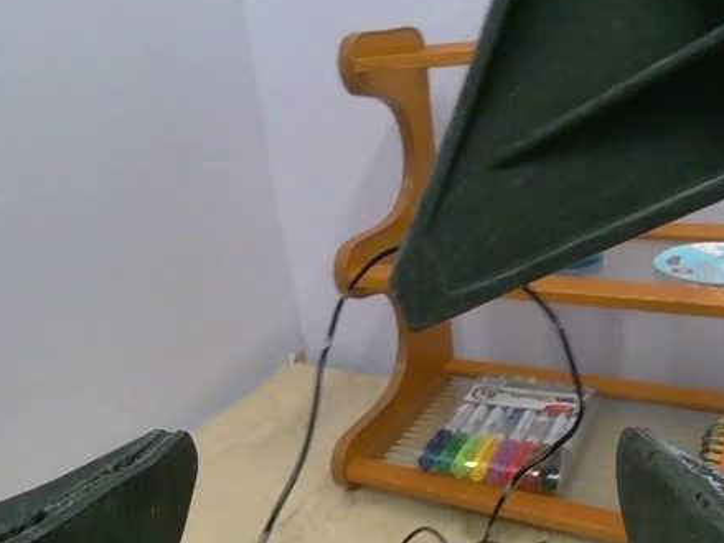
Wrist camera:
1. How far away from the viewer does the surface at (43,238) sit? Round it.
roughly 53 cm
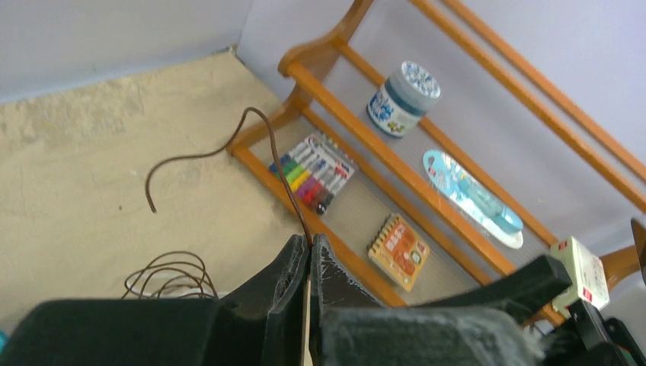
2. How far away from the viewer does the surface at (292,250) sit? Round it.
roughly 12 cm
